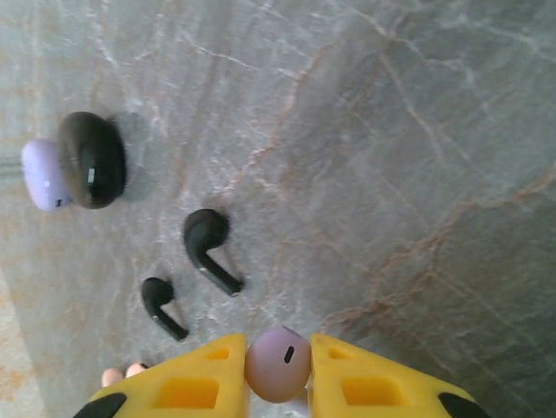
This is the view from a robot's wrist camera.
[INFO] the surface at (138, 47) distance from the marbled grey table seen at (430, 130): 5.1 in
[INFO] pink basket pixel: not in view
